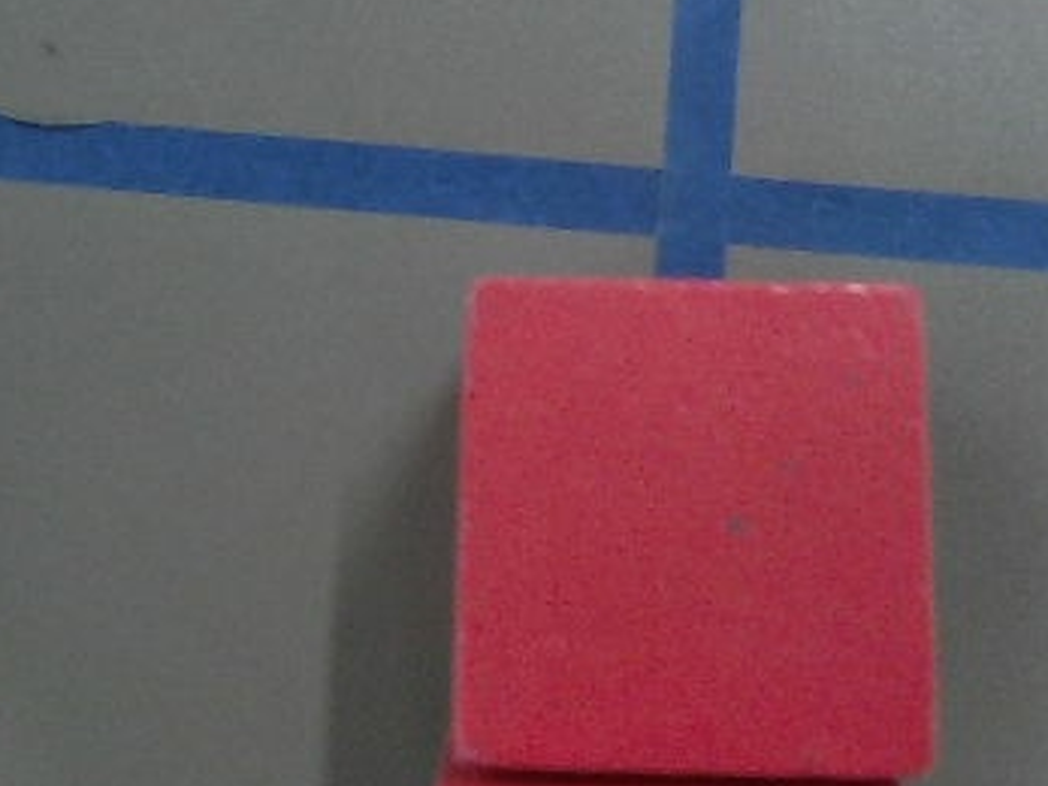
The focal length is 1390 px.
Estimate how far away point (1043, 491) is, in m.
0.195
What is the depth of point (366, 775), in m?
0.191
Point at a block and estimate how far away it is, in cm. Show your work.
Position in the image: (699, 457)
Edge pixels: (692, 772), (703, 282)
Size in pixels = sqrt((703 - 692)**2 + (772 - 282)**2) = 490 px
Physical size ~ 5.1 cm
Distance from the camera = focal length * physical size / size in pixels = 1390 * 5.1 / 490 = 14.5 cm
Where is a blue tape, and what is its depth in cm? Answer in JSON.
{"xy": [690, 246], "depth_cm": 20.1}
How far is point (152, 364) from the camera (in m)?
0.201
